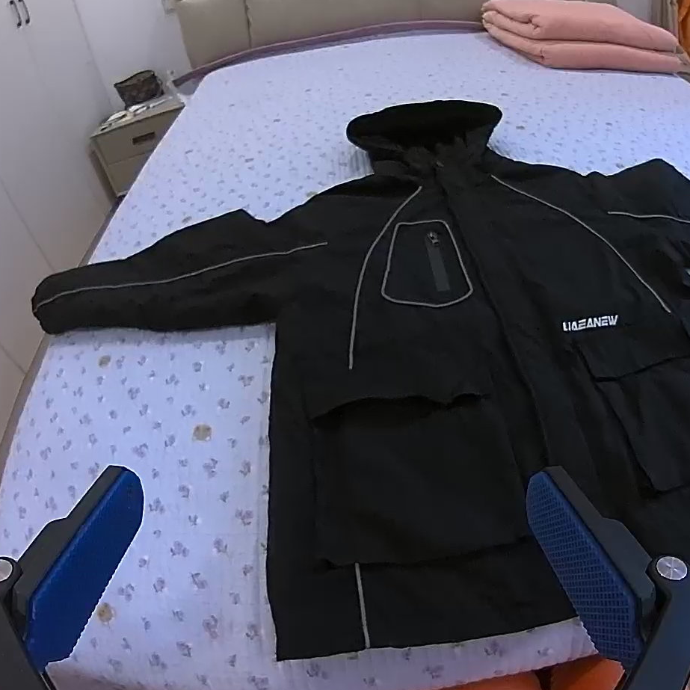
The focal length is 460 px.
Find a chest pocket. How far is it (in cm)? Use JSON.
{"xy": [424, 265], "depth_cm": 54.9}
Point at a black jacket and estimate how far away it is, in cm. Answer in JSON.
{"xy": [483, 319], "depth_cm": 47.4}
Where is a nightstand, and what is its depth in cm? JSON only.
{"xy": [125, 140], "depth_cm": 168.3}
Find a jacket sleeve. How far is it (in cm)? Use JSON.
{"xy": [229, 268], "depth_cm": 57.0}
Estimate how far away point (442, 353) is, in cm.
44.9
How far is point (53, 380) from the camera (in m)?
0.541
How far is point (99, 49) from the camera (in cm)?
165.2
